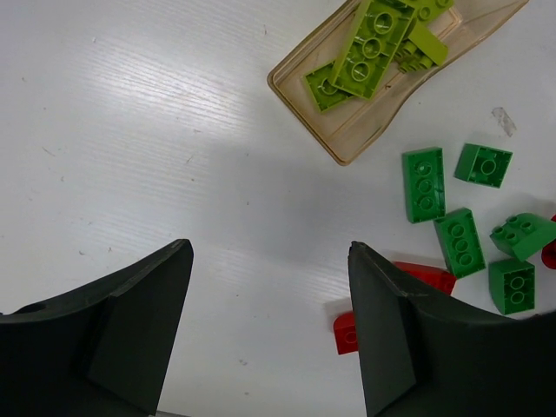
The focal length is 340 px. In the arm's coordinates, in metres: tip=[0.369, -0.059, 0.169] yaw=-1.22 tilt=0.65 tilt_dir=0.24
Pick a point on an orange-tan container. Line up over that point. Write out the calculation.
Orange-tan container: pixel (347, 143)
Where the gripper would land: (256, 188)
Gap right in the image ≈ 0.078 m
Gap up in the image ≈ 0.039 m
Image right, in the arm's axes = (cos(yaw), sin(yaw)) = (cos(-1.22), sin(-1.22)) = (0.344, -0.939)
Image up, in the arm's axes = (-sin(yaw), cos(yaw)) = (0.939, 0.344)
Move = gap right * image right + gap up * image up = 0.078 * (0.344, -0.939) + 0.039 * (0.939, 0.344) = (0.063, -0.060) m
Target = tip + move = (0.369, -0.059) + (0.063, -0.060) = (0.432, -0.119) m
Length of the move = sqrt(0.063^2 + (-0.060)^2) = 0.087 m
Lined up already (within 0.02 m)? 0.087 >= 0.02, so no
